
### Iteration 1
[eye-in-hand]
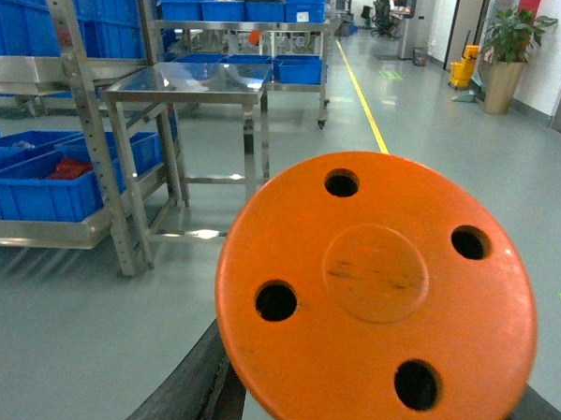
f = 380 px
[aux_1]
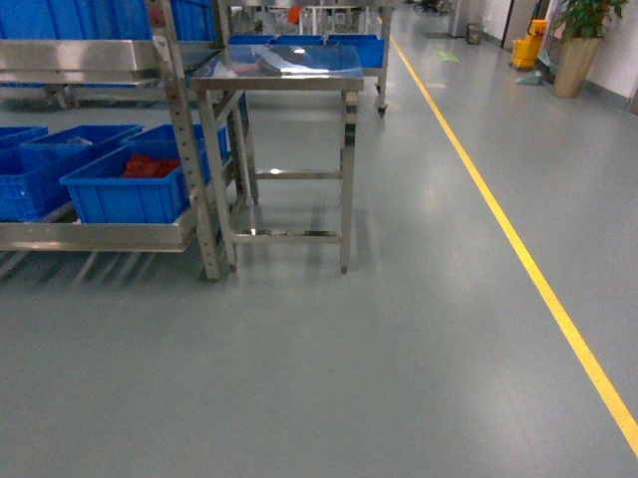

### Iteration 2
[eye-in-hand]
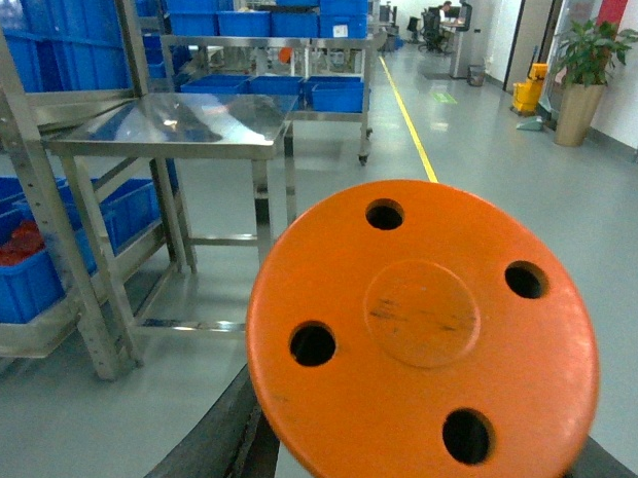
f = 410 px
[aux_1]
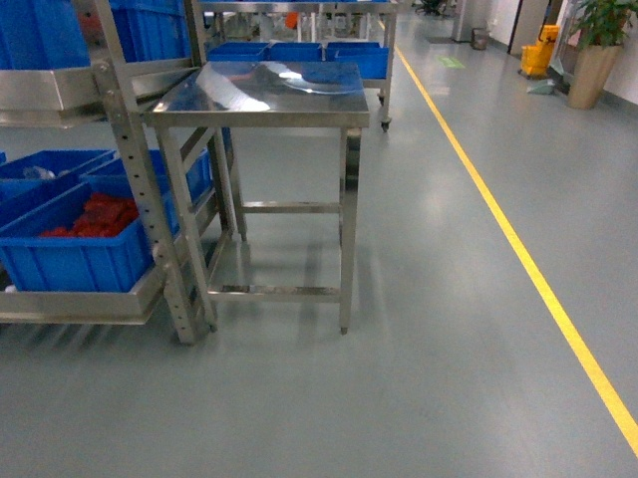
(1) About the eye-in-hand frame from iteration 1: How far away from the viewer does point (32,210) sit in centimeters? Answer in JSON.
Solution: {"value_cm": 135.8}
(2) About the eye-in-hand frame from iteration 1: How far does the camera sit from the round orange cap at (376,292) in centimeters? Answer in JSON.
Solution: {"value_cm": 7.8}
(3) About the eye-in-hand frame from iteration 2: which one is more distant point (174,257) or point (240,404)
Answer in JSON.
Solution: {"value": "point (174,257)"}
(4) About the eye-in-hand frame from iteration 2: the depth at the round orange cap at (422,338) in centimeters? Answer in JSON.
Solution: {"value_cm": 7.6}
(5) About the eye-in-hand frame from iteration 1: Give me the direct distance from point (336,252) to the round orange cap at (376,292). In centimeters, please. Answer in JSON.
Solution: {"value_cm": 1.2}
